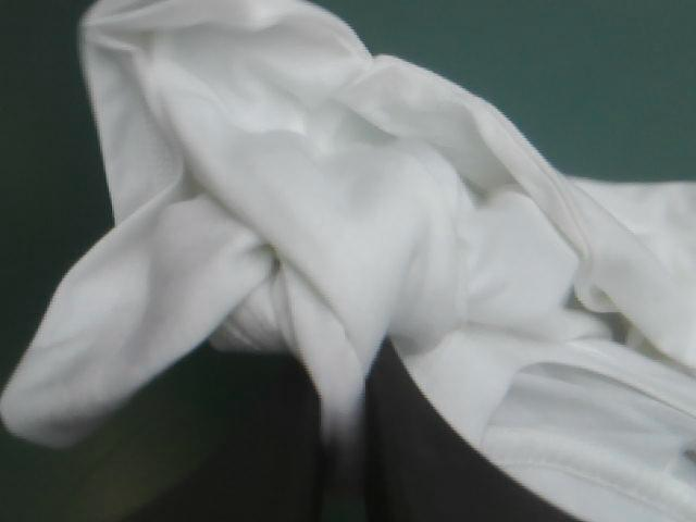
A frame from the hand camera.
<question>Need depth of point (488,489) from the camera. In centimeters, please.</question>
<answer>I'd estimate 6.4 cm.</answer>
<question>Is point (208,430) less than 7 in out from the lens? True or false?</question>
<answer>False</answer>
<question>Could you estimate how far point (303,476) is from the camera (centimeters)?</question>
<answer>That's 6.8 cm.</answer>
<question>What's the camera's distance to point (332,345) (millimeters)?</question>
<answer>98 mm or so.</answer>
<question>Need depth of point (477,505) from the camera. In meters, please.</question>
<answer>Looks like 0.061 m.</answer>
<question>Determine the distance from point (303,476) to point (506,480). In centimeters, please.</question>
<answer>~2.5 cm</answer>
